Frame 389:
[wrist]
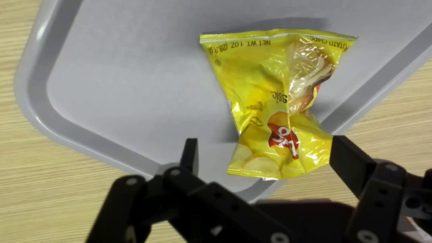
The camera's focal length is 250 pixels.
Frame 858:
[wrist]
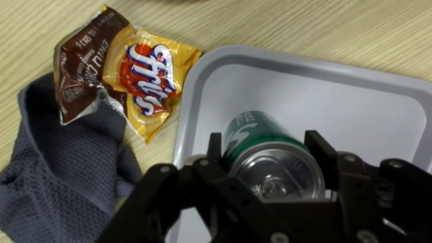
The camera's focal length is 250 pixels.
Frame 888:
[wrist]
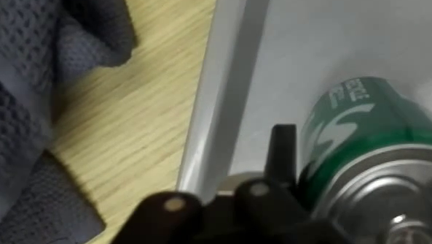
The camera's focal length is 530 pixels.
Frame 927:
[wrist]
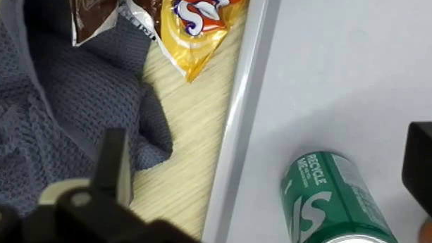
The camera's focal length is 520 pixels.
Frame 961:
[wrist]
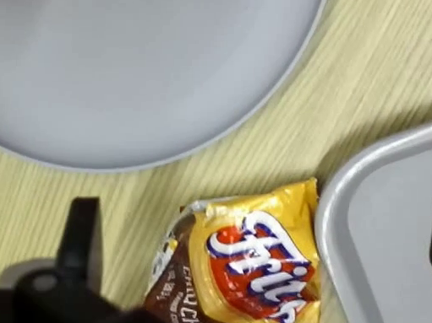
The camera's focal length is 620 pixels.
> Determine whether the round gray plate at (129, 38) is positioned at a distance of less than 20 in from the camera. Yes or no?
Yes
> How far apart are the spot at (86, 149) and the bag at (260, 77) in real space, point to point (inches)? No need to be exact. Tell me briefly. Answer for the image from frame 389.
Looks like 8 in.
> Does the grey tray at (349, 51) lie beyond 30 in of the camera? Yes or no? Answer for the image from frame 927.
No
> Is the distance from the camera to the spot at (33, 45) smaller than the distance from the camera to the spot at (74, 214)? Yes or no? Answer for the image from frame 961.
No
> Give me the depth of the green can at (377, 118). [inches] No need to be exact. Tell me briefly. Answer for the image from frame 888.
Roughly 6 in.
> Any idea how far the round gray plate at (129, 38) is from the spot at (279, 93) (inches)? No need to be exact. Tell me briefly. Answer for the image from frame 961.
Around 4 in.
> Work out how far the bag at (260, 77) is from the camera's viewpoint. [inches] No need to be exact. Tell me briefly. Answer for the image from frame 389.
Maybe 9 in.
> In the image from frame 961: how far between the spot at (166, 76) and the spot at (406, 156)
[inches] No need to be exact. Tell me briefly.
roughly 6 in
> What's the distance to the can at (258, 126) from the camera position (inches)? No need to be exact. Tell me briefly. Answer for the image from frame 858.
6 in or so.
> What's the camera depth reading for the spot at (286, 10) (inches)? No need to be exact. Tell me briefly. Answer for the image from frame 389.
Somewhere near 9 in.
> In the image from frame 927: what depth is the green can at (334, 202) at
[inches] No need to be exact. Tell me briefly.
Depth: 12 in.
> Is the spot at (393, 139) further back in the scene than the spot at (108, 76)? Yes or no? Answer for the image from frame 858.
Yes
